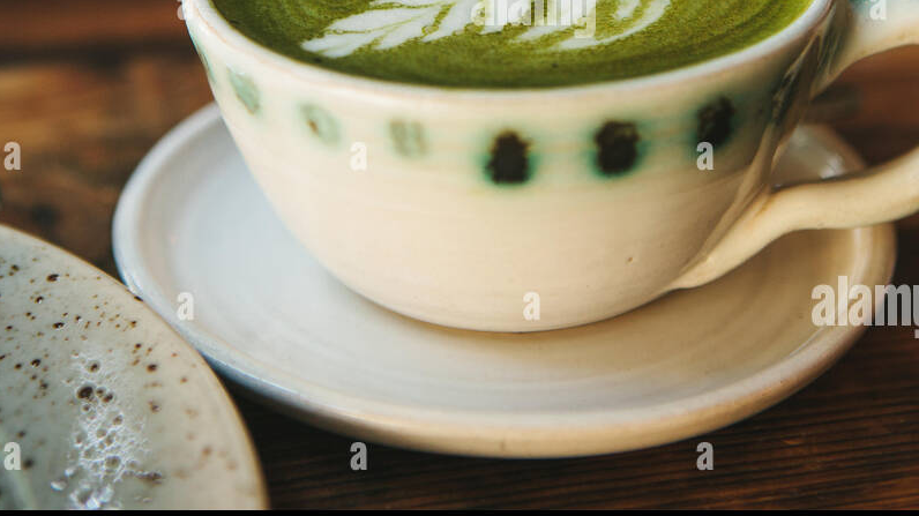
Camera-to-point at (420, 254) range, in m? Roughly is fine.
Around 0.33 m
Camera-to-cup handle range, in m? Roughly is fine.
Around 0.36 m
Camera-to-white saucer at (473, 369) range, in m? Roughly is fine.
Around 0.34 m
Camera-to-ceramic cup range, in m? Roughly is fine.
Around 0.32 m
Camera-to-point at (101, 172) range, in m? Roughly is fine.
Around 0.42 m
